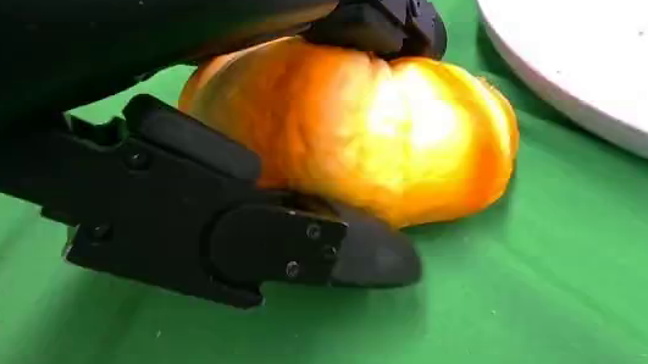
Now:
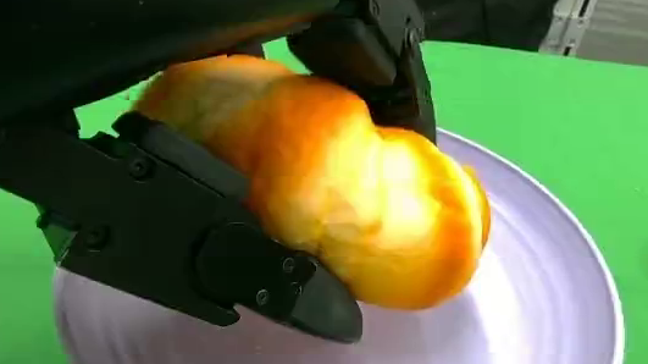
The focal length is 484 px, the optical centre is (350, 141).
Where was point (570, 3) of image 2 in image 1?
out of view
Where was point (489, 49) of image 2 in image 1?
out of view
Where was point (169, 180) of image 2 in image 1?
on the gripper
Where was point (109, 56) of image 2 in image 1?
on the gripper
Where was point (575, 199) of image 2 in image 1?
out of view
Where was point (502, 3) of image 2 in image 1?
out of view
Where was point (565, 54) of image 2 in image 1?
out of view
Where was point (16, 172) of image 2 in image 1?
on the gripper
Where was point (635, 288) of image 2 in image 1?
out of view
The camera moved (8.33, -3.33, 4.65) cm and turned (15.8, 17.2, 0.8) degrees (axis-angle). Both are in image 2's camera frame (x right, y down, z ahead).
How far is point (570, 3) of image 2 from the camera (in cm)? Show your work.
Same point in image 1: out of view, so can't triangulate
Depth ≈ 90.2 cm
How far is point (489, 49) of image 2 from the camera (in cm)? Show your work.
Same point in image 1: out of view, so can't triangulate
Depth ≈ 48.5 cm
